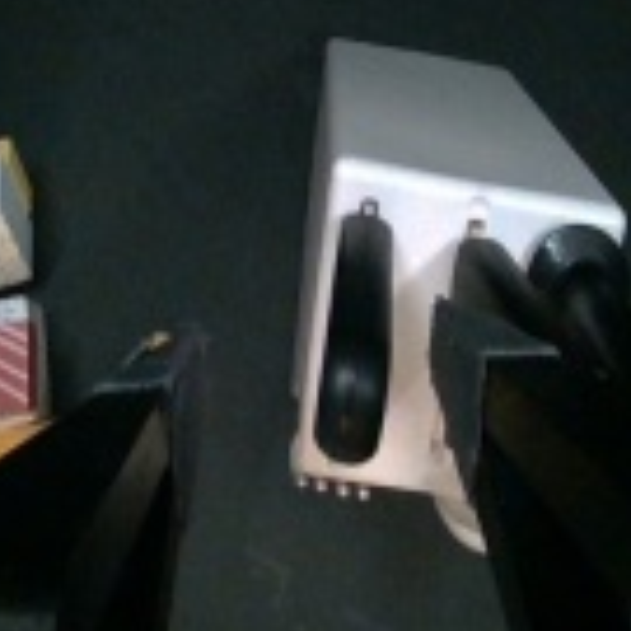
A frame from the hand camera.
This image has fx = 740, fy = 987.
Nearer to camera: point [142, 292], or the white knife block near [446, 264]?

white knife block near [446, 264]

Nearer to camera: point [301, 502], or the cleaver near [362, 310]?

cleaver near [362, 310]

Nearer to camera: point [95, 558], or point [207, 278]?

point [95, 558]

Please estimate how far the cleaver near [362, 310] lies from point [301, 502]. (in cm) Leave out the unit.

17.0

Estimate the true distance between point [142, 292] and point [259, 362]. (in cm) Leave out the unit.

5.2

